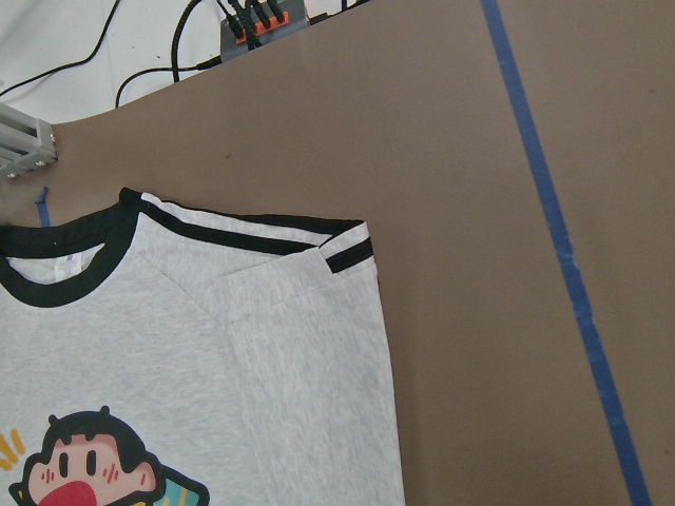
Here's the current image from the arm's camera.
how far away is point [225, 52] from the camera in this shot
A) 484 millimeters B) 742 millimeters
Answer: A
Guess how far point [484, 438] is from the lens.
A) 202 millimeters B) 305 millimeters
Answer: B
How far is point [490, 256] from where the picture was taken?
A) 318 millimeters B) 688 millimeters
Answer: A
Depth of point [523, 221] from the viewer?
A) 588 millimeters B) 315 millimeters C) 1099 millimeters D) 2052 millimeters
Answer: B
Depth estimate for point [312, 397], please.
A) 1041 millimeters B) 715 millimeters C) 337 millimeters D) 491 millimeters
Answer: C
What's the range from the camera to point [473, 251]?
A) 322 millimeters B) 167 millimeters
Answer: A
